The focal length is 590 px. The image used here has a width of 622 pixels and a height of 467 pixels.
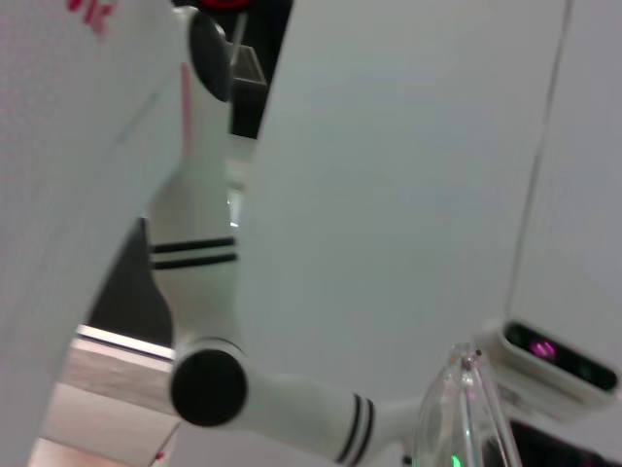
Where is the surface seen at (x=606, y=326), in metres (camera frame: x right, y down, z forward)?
(0.340, 0.108, 0.699)

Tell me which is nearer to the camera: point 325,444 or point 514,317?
point 325,444

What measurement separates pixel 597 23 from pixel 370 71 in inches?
11.54

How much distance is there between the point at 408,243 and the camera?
735 millimetres

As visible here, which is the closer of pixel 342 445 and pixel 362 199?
pixel 342 445

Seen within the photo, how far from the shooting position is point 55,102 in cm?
23.1

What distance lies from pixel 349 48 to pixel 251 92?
2359 mm

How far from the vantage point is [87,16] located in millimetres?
235

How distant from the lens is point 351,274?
0.733 m

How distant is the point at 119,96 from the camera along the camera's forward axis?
281mm

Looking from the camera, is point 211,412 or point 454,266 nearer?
point 211,412

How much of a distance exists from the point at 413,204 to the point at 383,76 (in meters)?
0.177

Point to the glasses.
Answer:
(466, 410)

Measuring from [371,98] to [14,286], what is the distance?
0.601m

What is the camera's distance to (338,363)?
0.715 meters

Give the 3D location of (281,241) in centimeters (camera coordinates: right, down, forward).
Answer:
(-4.6, 0.9, 74.7)

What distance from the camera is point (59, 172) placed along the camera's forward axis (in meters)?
0.249

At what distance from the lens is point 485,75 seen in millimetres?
763
